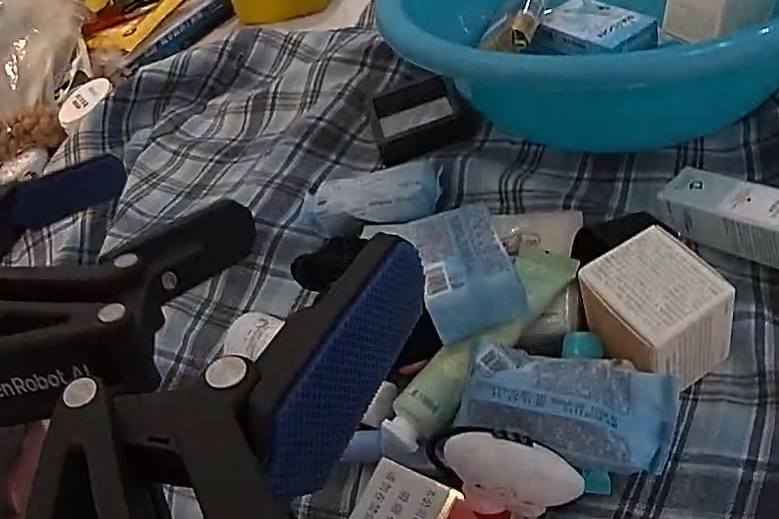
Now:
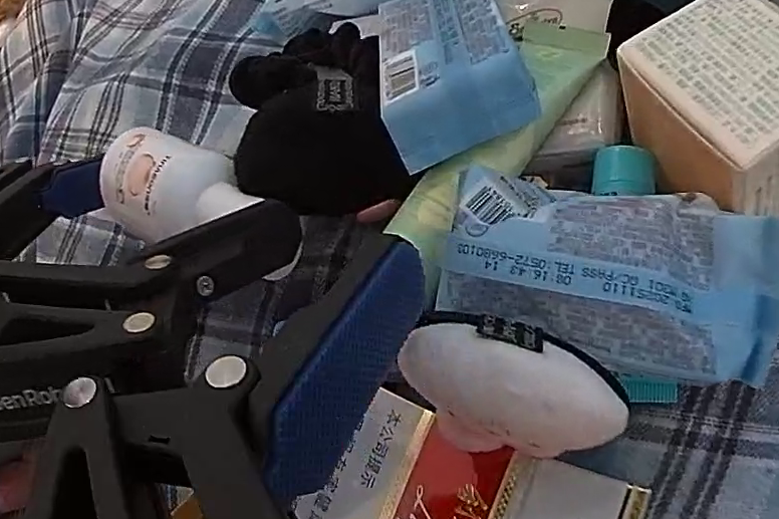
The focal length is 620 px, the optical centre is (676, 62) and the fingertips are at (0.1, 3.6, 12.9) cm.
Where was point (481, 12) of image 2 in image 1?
[488, 239]
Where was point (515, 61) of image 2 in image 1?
[514, 276]
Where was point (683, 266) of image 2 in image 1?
[612, 400]
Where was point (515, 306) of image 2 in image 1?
[509, 421]
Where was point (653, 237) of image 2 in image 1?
[594, 382]
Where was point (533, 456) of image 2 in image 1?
[523, 515]
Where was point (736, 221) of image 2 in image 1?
[645, 376]
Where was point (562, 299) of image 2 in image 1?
[538, 415]
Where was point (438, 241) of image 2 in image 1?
[457, 384]
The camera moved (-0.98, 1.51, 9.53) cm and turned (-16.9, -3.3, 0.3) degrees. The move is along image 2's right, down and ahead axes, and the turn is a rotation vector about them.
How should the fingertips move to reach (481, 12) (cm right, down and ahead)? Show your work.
Same point in image 1: (488, 239)
Lens distortion: too large to triangulate
Depth by eye: about 17.9 cm
Right of the camera: about -5.9 cm
Down from the camera: about -1.5 cm
Offset = (right, down, depth) - fingertips = (-5.9, -1.5, 17.9) - (0.1, 3.6, 12.9) = (-6.0, -5.1, 5.0) cm
Would the fingertips close on that exact spot? no
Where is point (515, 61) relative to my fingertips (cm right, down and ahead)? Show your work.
Same point in image 1: (514, 276)
Lens distortion: too large to triangulate
Depth by eye: about 15.8 cm
Right of the camera = (x - centre x) * depth / focal length = (515 - 676) * 15.8 / 620 = -4.1 cm
Down from the camera = (y - centre y) * depth / focal length = (61 - 62) * 15.8 / 620 = 0.0 cm
Offset = (right, down, depth) - fingertips = (-4.1, 0.0, 15.8) - (0.1, 3.6, 12.9) = (-4.2, -3.6, 2.9) cm
Would the fingertips close on that exact spot? no
